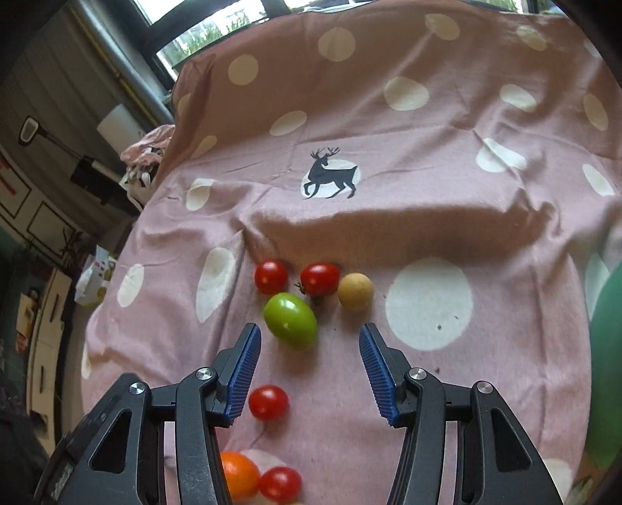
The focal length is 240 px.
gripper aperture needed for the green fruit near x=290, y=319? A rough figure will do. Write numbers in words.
Four centimetres
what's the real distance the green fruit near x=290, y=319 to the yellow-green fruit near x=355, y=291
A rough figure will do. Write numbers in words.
Five centimetres
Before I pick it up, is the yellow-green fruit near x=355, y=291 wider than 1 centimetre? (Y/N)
Y
